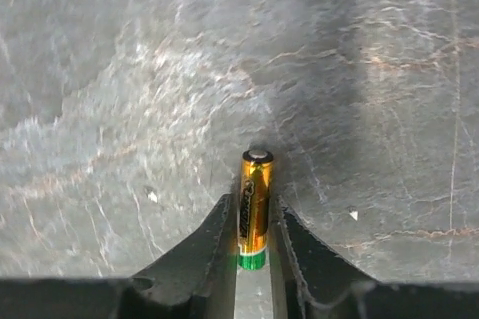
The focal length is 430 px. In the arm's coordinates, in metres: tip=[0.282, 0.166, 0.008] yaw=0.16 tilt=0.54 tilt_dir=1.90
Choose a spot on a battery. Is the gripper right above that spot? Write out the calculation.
Battery: at (255, 177)
Where the gripper would land: (253, 202)
Offset right in the picture ≈ 0.001 m
Offset up in the picture ≈ 0.010 m
Picture right, in the arm's axes = (cos(yaw), sin(yaw)) = (cos(0.16), sin(0.16)) = (0.987, 0.159)
Picture up, in the arm's axes = (-sin(yaw), cos(yaw)) = (-0.159, 0.987)
Move = offset right × picture right + offset up × picture up = 0.001 × (0.987, 0.159) + 0.010 × (-0.159, 0.987) = (-0.001, 0.010) m
Target = tip + move = (0.282, 0.166) + (-0.001, 0.010) = (0.281, 0.176) m
Distance to move = √((-0.001)² + 0.010²) = 0.010 m
Lined up (within 0.02 m)? 0.010 < 0.02, so yes
